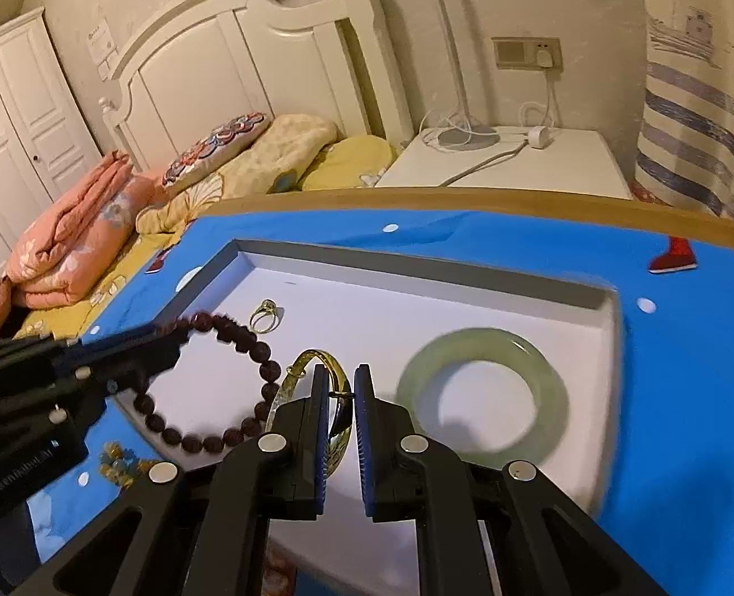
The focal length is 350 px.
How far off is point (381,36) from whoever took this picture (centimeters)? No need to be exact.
roughly 70 centimeters

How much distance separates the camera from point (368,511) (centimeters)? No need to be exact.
roughly 7 centimeters

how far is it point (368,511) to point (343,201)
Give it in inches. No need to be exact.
roughly 12 inches

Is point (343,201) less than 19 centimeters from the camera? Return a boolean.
false

